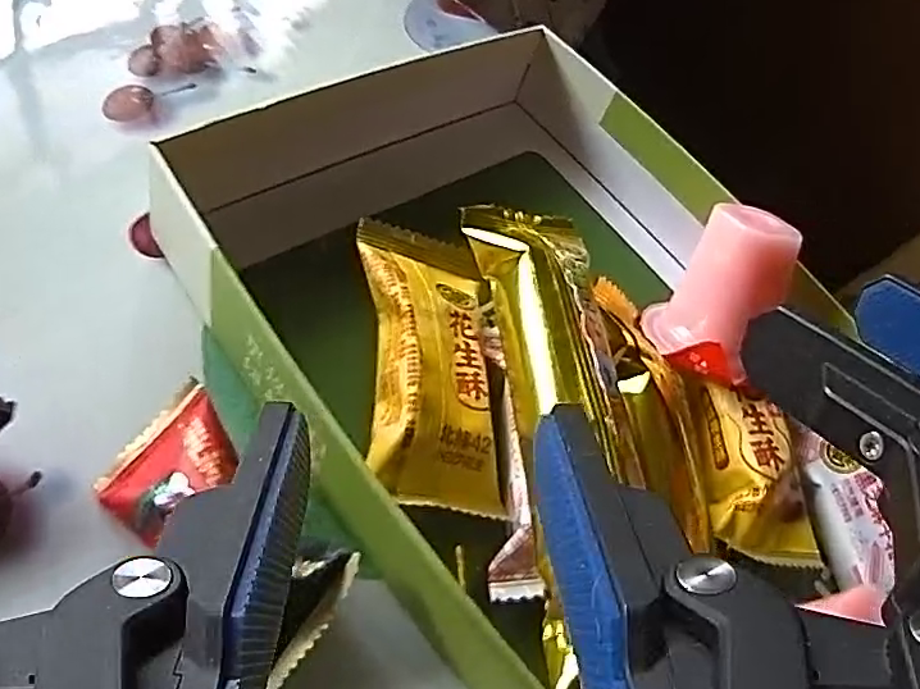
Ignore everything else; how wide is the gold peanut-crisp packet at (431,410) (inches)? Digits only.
1.0
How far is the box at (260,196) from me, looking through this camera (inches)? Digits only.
9.1
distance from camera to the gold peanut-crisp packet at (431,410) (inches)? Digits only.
6.8
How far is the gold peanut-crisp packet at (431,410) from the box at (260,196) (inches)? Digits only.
3.6
